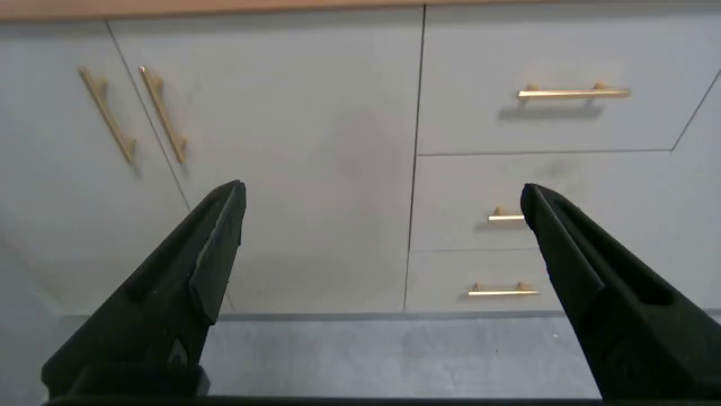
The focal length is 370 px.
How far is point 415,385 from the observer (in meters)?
0.81

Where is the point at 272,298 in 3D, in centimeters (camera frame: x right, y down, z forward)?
(-19.0, 20.8, 81.1)

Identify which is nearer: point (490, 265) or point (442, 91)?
point (442, 91)

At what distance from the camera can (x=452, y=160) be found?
1.853 feet

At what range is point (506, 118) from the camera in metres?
0.52

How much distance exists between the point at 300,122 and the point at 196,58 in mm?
153

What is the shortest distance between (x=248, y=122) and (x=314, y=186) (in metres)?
0.14

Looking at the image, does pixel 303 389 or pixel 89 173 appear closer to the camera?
pixel 89 173

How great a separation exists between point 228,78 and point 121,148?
0.675ft

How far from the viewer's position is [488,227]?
0.66 metres

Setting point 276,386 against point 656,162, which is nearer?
point 656,162

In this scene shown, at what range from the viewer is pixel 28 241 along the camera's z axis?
0.71 m

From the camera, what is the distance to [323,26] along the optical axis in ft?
1.45

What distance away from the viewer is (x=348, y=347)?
87.8 cm

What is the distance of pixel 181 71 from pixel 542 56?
0.46m

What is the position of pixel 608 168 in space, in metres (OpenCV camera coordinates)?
(0.394, -0.055, 0.581)

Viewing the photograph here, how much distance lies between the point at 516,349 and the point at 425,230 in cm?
42.0

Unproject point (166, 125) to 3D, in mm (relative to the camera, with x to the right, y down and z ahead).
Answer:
(-273, -110, 525)

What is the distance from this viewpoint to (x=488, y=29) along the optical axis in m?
0.44

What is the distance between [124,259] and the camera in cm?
74.4

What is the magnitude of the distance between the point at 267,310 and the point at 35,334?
1.671ft
